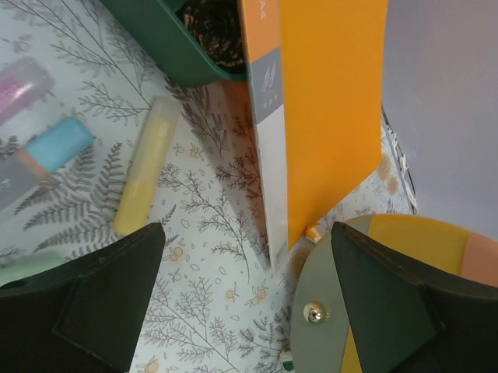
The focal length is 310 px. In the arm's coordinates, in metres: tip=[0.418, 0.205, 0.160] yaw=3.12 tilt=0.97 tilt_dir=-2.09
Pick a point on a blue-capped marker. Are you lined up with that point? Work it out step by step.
Blue-capped marker: at (52, 149)
Going straight down, the gripper lands at: (154, 203)
Offset right in the image ~ -0.075 m
Offset up in the image ~ 0.043 m
Image right, in the arm's axes = (cos(yaw), sin(yaw)) = (cos(3.12), sin(3.12)) = (-1.000, 0.022)
Image up, in the arm's axes = (-sin(yaw), cos(yaw)) = (-0.022, -1.000)
Move = offset right * image right + offset up * image up = -0.075 * (-1.000, 0.022) + 0.043 * (-0.022, -1.000) = (0.074, -0.045) m
New position = tip + move = (0.418, 0.205) + (0.074, -0.045) = (0.492, 0.160) m
Length of the move = sqrt(0.074**2 + (-0.045)**2) = 0.087 m
Lined up (within 0.02 m)? 0.087 >= 0.02, so no
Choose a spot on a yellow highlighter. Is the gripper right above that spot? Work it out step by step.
Yellow highlighter: at (141, 186)
Going straight down, the gripper lands at: (154, 203)
Offset right in the image ~ -0.015 m
Offset up in the image ~ 0.016 m
Image right, in the arm's axes = (cos(yaw), sin(yaw)) = (cos(3.12), sin(3.12)) = (-1.000, 0.022)
Image up, in the arm's axes = (-sin(yaw), cos(yaw)) = (-0.022, -1.000)
Move = offset right * image right + offset up * image up = -0.015 * (-1.000, 0.022) + 0.016 * (-0.022, -1.000) = (0.015, -0.016) m
New position = tip + move = (0.418, 0.205) + (0.015, -0.016) = (0.433, 0.189) m
Length of the move = sqrt(0.015**2 + (-0.016)**2) = 0.022 m
Lined up (within 0.02 m)? 0.022 >= 0.02, so no
